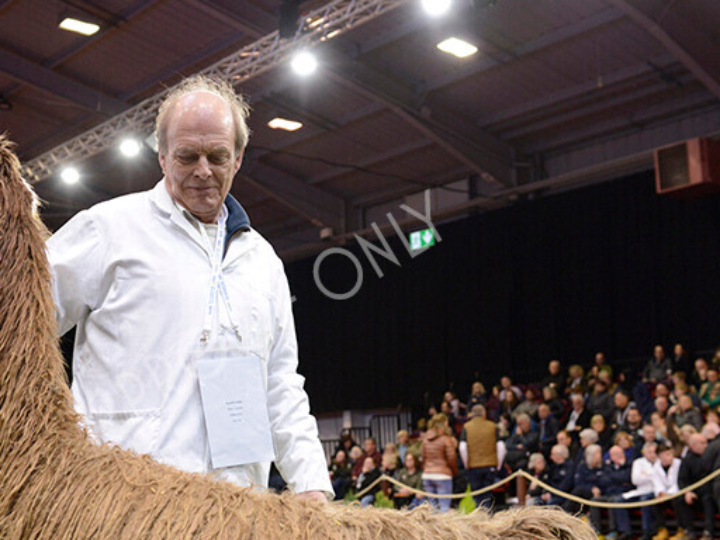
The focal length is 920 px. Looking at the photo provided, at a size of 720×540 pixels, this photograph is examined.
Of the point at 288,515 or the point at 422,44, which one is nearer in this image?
the point at 288,515

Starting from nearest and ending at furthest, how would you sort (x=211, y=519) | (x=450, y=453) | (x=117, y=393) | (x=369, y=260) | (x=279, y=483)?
(x=211, y=519), (x=117, y=393), (x=450, y=453), (x=279, y=483), (x=369, y=260)

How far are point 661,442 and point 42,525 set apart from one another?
12.0 m

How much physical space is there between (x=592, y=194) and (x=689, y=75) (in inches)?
110

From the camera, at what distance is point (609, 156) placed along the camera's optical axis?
59.5 ft

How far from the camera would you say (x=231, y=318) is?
2165mm

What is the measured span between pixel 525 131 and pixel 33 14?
9.43 meters

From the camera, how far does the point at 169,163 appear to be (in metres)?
2.25

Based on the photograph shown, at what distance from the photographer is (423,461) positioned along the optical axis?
14067 millimetres

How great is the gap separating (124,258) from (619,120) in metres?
16.7

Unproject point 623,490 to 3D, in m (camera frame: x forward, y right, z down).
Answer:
(12.55, 3.52, 2.96)

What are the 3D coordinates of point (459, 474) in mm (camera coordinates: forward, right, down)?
(15130, 1617, 3355)

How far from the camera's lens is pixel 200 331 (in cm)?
210

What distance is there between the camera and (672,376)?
47.5 feet

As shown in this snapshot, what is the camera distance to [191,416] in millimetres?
2056

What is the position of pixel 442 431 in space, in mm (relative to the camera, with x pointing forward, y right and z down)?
(14281, 1265, 2492)

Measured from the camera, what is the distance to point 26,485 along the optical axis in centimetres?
164

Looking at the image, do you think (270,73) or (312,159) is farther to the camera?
(312,159)

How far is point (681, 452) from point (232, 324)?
37.5ft

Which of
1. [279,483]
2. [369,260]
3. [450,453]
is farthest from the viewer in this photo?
[369,260]

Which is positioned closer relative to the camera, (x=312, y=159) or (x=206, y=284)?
(x=206, y=284)

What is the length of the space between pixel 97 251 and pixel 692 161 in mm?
14409

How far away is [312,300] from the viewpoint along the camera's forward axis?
903 inches
